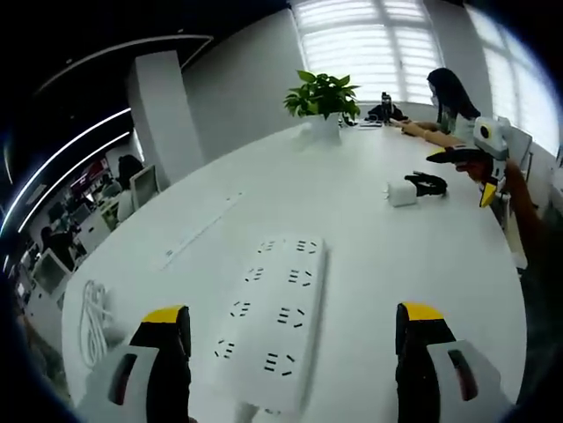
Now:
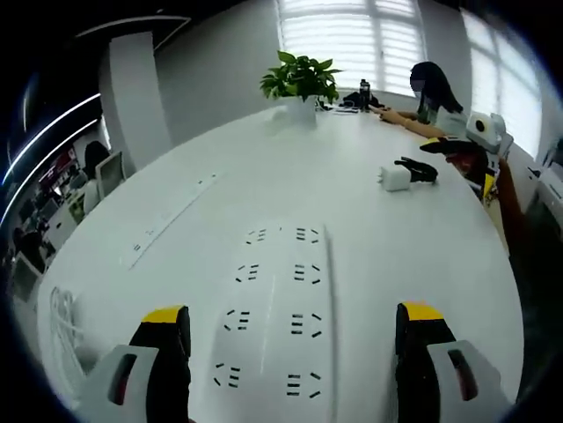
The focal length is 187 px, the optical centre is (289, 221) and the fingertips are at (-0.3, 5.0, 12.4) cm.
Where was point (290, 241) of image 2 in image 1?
[291, 251]
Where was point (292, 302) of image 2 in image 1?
[283, 299]
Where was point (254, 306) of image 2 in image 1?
[254, 299]
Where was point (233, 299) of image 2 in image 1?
[240, 294]
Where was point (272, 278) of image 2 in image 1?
[272, 280]
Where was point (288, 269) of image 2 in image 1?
[285, 273]
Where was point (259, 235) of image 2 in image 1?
[268, 246]
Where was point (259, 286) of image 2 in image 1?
[261, 285]
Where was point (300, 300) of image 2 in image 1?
[290, 298]
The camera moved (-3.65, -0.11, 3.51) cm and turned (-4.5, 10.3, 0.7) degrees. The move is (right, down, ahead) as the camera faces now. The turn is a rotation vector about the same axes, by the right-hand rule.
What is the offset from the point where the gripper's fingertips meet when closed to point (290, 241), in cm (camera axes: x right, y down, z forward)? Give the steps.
Same point in image 1: (291, 251)
Lens distortion: small
Corrected for the turn = (291, 251) rotated by (4.5, -10.3, -0.7) degrees = (257, 237)
Parallax in x = 257 - 290 = -33 px
Pixels from centre = 257 - 289 = -32 px
Depth = (focal length × move right - pixels from centre × move ahead) / parallax = (187 × (-3.65) - (-32) × 3.51) / (-33) = (-682.55 - (-112.32)) / (-33) = -570.23 / (-33) = 17.3 cm
Right of the camera = (x - centre x) × depth / focal length = (290 - 289) × 17.3 / 187 = 0.1 cm
Down from the camera = (y - centre y) × depth / focal length = (241 - 221) × 17.3 / 187 = 1.9 cm
From the fingertips = (right, down, depth) - fingertips = (0.1, 1.9, 17.3) - (-0.3, 5.0, 12.4) = (0.4, -3.1, 4.9) cm
Between the fingers? no
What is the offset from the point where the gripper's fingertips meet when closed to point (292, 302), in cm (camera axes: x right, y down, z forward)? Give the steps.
Same point in image 1: (283, 299)
Lens distortion: small
Corrected for the turn = (283, 299) rotated by (4.5, -10.3, -0.7) degrees = (250, 284)
Parallax in x = 250 - 292 = -42 px
Pixels from centre = 250 - 289 = -39 px
Depth = (focal length × move right - pixels from centre × move ahead) / parallax = (187 × (-3.65) - (-39) × 3.51) / (-42) = (-682.55 - (-136.89)) / (-42) = -545.66 / (-42) = 13.0 cm
Right of the camera ≈ 0.2 cm
Down from the camera ≈ 6.0 cm
From the fingertips = (right, down, depth) - fingertips = (0.2, 6.0, 13.0) - (-0.3, 5.0, 12.4) = (0.5, 1.0, 0.6) cm
Between the fingers? maybe
